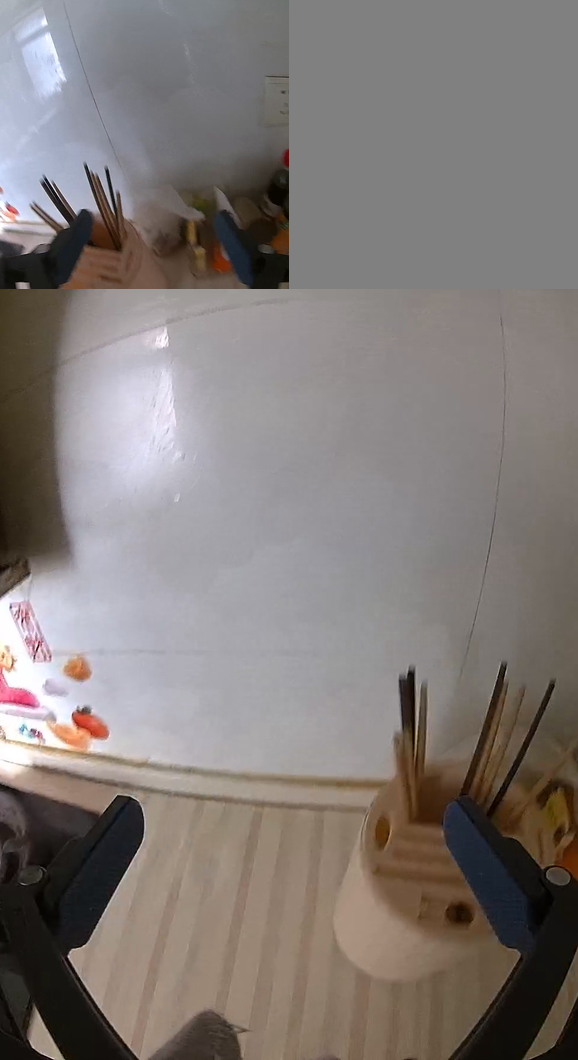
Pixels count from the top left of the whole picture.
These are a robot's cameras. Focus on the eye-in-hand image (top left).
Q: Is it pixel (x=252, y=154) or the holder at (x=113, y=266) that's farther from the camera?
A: Pixel (x=252, y=154) is deeper.
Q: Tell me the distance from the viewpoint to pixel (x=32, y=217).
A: About 47cm from the camera.
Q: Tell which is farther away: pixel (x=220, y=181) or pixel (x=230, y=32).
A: It would be pixel (x=220, y=181).
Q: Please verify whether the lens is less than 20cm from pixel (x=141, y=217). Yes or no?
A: No.
